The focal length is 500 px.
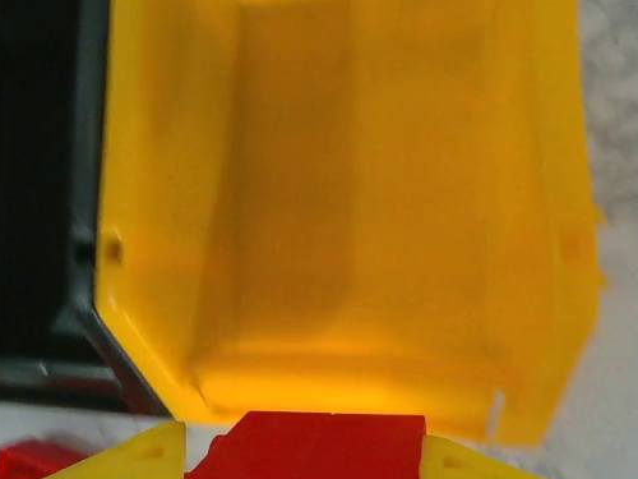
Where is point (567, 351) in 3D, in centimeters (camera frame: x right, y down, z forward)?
(5.7, 2.6, 11.5)

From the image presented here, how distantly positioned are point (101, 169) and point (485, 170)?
0.435ft

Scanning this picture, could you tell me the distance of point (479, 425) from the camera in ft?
0.47

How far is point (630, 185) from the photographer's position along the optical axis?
182 millimetres

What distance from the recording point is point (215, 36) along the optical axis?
188 mm

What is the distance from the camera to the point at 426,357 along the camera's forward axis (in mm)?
185

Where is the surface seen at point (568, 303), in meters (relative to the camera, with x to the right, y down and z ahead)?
(0.055, 0.014, 0.112)

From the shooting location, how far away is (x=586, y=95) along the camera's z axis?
0.19 m

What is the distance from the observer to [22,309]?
0.717 feet

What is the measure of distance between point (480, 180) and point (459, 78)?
0.132 feet

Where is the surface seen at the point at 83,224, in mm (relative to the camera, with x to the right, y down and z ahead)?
(-65, -4, 135)

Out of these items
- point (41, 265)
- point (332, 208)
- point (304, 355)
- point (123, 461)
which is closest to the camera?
point (123, 461)

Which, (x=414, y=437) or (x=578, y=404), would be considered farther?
(x=578, y=404)

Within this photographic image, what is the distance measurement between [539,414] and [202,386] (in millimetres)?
101

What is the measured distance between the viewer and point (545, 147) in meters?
0.12

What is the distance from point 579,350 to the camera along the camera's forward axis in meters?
0.12

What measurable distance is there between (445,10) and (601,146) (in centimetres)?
7.7

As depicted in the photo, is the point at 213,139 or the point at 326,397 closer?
the point at 326,397

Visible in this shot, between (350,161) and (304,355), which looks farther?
(350,161)

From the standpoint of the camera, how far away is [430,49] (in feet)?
0.66

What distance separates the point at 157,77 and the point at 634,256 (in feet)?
0.56

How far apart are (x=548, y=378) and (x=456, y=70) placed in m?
0.12

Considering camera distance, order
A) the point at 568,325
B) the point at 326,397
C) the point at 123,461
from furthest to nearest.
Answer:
the point at 326,397
the point at 568,325
the point at 123,461
